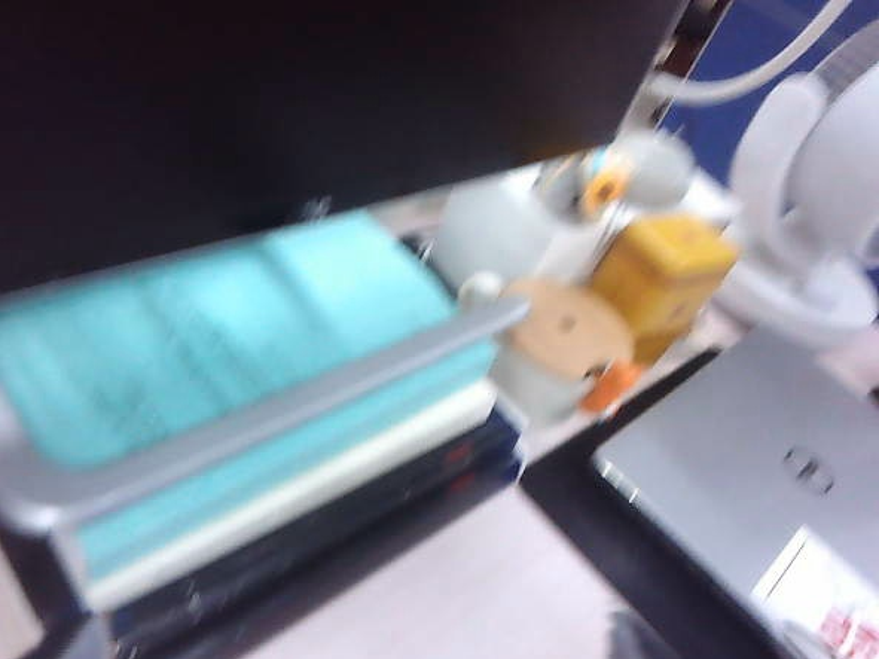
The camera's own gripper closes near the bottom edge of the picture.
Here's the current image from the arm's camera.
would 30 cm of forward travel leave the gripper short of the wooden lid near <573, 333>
Yes.
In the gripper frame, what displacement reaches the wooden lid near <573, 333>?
Right by 11.7 cm, then down by 13.5 cm, then forward by 36.1 cm.
